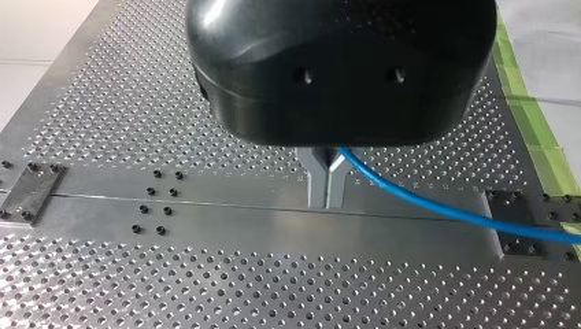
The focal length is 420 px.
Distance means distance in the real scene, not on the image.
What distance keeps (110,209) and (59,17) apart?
0.586 meters

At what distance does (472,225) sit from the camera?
532mm

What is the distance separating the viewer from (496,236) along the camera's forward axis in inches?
20.35

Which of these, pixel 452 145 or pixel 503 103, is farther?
pixel 503 103

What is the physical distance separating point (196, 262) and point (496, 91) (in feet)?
1.852

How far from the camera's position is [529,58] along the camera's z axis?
78.4 centimetres

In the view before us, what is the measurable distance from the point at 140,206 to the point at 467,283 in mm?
409

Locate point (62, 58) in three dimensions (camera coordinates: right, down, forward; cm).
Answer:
(-41.7, -21.4, 74.9)

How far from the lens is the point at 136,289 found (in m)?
0.466

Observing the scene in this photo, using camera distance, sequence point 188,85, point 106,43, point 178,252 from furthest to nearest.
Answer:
point 106,43 → point 188,85 → point 178,252

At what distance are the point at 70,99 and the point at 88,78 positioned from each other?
5.6cm

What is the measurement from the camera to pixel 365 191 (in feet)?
1.848

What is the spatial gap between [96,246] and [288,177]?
25.4cm

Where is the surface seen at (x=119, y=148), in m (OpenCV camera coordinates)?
(-0.255, -0.042, 0.607)

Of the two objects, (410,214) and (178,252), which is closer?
(178,252)

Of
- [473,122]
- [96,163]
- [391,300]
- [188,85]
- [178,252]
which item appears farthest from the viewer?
[188,85]

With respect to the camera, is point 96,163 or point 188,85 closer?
point 96,163

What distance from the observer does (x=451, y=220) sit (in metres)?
0.536

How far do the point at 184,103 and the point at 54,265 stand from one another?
1.012ft

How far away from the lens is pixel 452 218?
537mm

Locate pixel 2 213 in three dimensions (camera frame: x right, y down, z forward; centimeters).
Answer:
(-36.8, 4.5, 52.3)

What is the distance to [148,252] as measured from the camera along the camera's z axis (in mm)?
496

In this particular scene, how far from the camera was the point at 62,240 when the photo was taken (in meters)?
0.505
